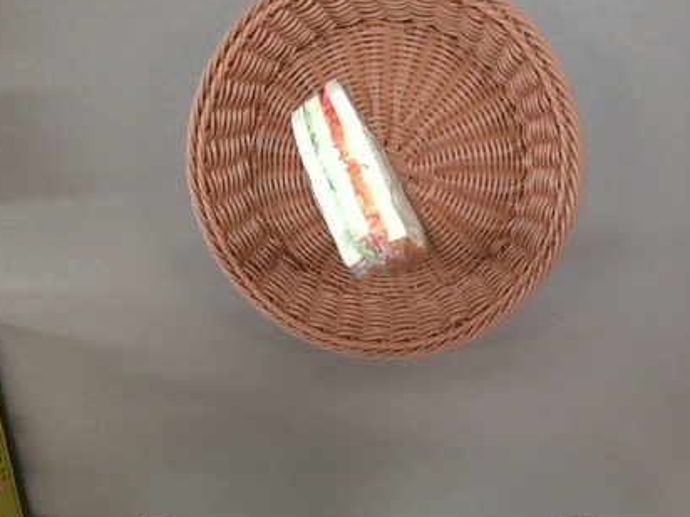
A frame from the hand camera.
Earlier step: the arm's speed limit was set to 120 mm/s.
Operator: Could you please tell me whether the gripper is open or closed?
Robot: I can't tell, because the gripper's fingers aren't clearly visible in this photo.
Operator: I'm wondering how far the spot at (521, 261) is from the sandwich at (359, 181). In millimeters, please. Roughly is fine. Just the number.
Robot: 148
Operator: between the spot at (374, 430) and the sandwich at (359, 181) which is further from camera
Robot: spot at (374, 430)
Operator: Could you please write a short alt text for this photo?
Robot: A wrapped sandwich lies in a round brown woven basket on a grey surface, seen from above.
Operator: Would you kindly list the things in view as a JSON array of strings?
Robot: ["round brown woven basket", "wrapped sandwich", "grey surface", "yellow-green object at the left edge"]
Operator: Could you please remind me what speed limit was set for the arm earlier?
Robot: 120 mm/s
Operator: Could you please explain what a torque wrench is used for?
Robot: A torque wrench is used to tighten nuts and bolts to a specific torque.
